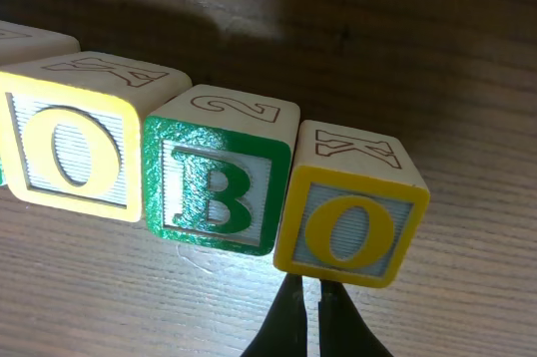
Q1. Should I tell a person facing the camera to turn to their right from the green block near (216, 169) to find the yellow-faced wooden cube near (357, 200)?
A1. No

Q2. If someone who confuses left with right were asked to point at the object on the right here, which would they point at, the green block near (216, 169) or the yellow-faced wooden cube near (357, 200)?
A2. The green block

